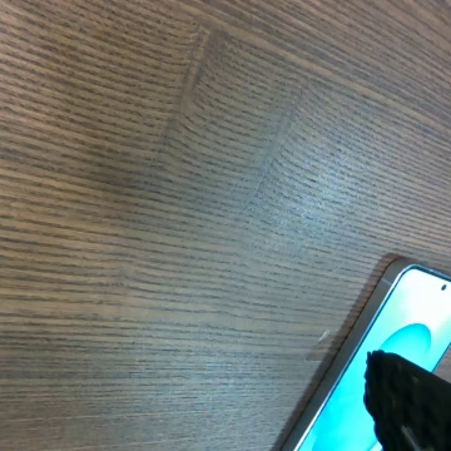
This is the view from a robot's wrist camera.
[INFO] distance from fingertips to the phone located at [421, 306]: 5.8 in.
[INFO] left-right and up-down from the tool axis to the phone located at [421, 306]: 4.4 in to the right; 1.8 in down.
